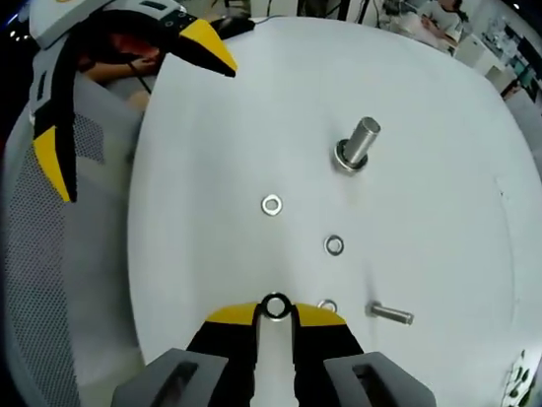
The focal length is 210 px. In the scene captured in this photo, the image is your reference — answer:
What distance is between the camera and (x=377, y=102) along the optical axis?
24.4 cm

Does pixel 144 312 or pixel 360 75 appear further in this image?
pixel 360 75

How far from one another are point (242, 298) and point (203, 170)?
13.1 centimetres

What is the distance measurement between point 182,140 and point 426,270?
0.311m

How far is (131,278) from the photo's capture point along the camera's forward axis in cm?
17.1

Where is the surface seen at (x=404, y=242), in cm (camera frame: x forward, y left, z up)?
(18.3, -13.9, -3.9)

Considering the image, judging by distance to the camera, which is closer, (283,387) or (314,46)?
(283,387)

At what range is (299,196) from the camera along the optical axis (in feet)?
0.650

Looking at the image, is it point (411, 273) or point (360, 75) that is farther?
point (360, 75)

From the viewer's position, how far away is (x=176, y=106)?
0.240 meters

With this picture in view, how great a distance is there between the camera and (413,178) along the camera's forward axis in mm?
206

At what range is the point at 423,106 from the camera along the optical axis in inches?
9.87

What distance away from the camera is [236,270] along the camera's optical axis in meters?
0.176

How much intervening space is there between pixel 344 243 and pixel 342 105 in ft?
0.570

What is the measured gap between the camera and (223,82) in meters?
0.253

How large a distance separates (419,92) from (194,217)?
407mm

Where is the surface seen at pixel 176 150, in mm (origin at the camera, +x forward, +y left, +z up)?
(217, 107, 62)

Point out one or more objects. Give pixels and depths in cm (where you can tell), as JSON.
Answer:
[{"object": "dark washer", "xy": [278, 305]}, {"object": "small bolt", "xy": [390, 314], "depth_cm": 12.9}]
